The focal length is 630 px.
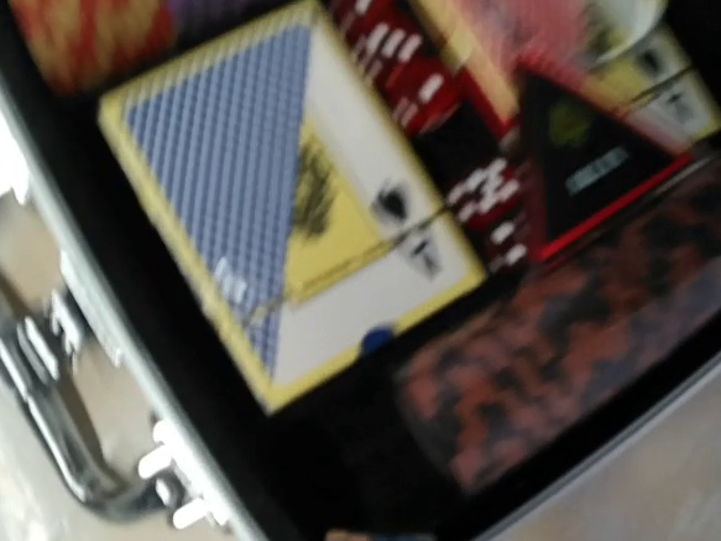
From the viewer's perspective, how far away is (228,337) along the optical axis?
0.152m

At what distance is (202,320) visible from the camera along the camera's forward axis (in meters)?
0.152

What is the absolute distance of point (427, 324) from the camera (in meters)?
0.160

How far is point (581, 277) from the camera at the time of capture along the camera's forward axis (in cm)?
15.3

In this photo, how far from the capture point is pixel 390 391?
15.9 centimetres

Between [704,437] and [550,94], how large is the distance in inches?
5.02

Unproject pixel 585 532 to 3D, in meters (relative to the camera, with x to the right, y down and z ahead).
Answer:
(0.072, 0.084, 0.186)

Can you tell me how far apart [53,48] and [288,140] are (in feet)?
0.207

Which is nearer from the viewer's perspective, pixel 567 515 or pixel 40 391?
pixel 40 391

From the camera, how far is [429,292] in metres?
0.160

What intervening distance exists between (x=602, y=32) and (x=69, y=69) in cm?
14.8

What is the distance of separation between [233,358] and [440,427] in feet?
0.174

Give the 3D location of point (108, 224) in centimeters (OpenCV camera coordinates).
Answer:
(-6.1, -1.1, 14.7)

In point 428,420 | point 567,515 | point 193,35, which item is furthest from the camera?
point 567,515

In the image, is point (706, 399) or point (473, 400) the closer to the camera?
point (473, 400)

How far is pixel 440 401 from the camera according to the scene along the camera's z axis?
0.463 ft

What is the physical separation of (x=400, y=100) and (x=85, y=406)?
123 millimetres

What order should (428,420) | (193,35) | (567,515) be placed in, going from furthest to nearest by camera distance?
(567,515) → (193,35) → (428,420)

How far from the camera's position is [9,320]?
0.532 ft

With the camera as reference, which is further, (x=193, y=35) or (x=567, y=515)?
(x=567, y=515)

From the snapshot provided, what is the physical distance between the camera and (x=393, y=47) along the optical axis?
174 mm

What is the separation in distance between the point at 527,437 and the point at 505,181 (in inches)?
2.80

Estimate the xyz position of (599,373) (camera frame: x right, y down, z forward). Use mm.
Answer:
(58, 25, 146)
